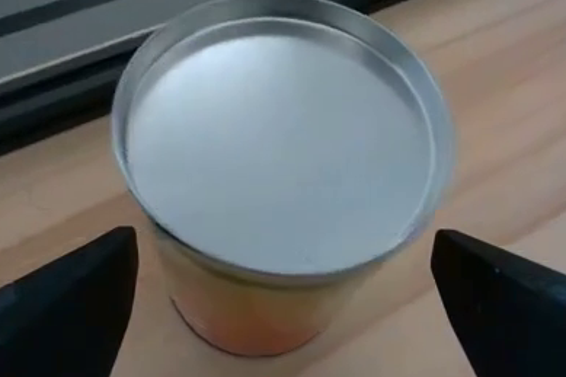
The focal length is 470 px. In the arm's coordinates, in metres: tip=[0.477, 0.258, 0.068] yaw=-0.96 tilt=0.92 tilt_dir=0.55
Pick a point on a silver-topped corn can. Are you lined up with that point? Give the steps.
Silver-topped corn can: pixel (278, 162)
Going straight down, the gripper lands at: (295, 255)
Error right in the picture ≈ -0.008 m
Error up in the picture ≈ 0.002 m
Picture right, in the arm's axes = (cos(yaw), sin(yaw)) = (cos(-0.96), sin(-0.96)) = (0.574, -0.819)
Picture up, in the arm's axes = (-sin(yaw), cos(yaw)) = (0.819, 0.574)
Move = error right × picture right + error up × picture up = -0.008 × (0.574, -0.819) + 0.002 × (0.819, 0.574) = (-0.003, 0.008) m
Goal = tip + move = (0.477, 0.258) + (-0.003, 0.008) = (0.474, 0.266) m
Distance to move = √((-0.003)² + 0.008²) = 0.009 m
Lined up (within 0.02 m)? 0.009 < 0.02, so yes
